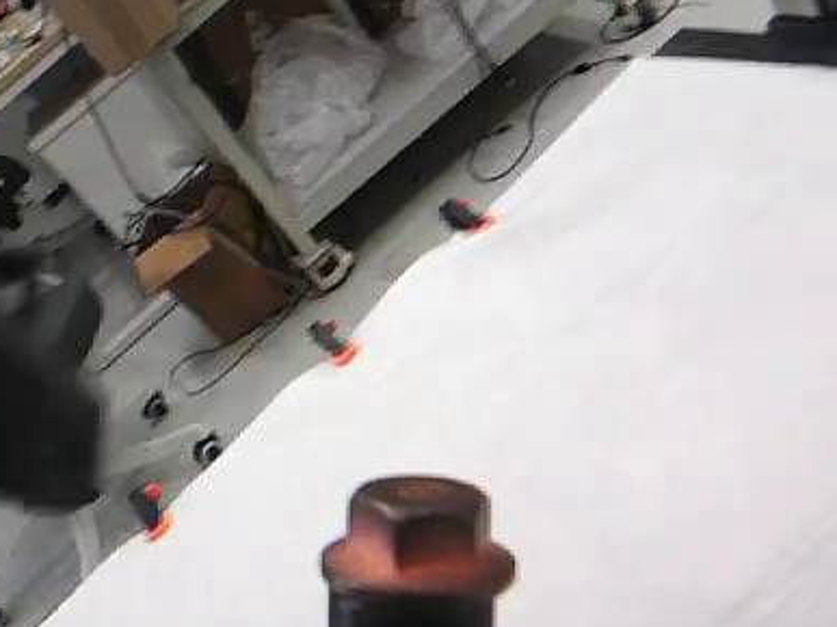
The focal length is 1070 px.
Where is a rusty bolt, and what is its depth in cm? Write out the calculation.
Pixel: (418, 539)
Edges: (416, 594), (425, 477)
Size in the image = sqrt((425 - 416)**2 + (594 - 477)**2) = 117 px
Real size ~ 1.2 cm
Depth = focal length * real size / size in the image = 1070 * 1.2 / 117 = 11.0 cm
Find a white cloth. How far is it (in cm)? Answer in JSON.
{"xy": [749, 359], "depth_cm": 48.5}
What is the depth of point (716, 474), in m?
0.451
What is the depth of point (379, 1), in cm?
264.4
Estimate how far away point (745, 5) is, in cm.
209.5
